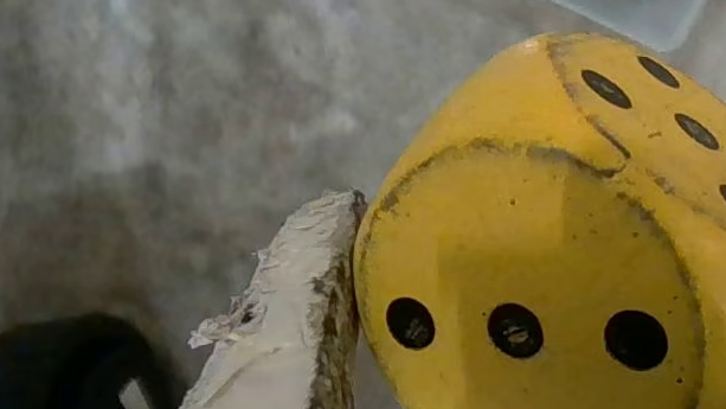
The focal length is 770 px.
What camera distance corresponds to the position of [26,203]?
1.785ft

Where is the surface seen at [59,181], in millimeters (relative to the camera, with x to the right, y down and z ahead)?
(-188, -12, 533)

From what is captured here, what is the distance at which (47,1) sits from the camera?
1.614 ft

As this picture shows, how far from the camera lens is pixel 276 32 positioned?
0.468 metres

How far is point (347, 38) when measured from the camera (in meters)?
0.460

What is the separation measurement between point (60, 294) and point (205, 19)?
0.731 ft

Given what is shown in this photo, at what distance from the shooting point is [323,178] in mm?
494

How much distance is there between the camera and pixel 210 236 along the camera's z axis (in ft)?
1.722

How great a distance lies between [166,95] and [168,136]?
2.6cm

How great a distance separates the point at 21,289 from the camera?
1.871 ft

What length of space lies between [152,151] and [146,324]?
4.98 inches

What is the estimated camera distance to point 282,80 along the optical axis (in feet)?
1.566

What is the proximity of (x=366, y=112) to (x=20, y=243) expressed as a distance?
0.254 metres

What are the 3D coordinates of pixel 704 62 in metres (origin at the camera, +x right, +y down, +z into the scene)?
(0.196, -0.083, 0.418)

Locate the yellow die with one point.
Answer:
(574, 275)
